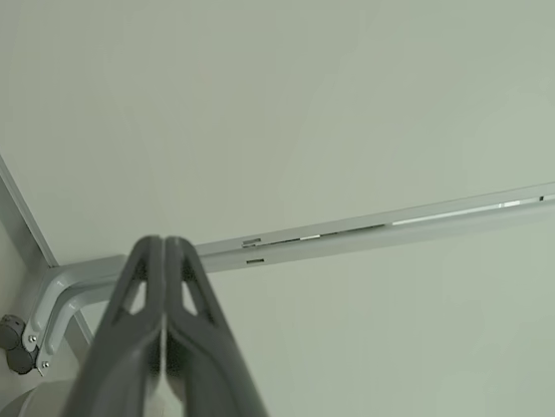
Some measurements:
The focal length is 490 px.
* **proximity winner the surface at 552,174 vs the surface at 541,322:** The surface at 552,174.
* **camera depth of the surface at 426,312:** 1125 millimeters.
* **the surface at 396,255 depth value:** 1024 millimeters.
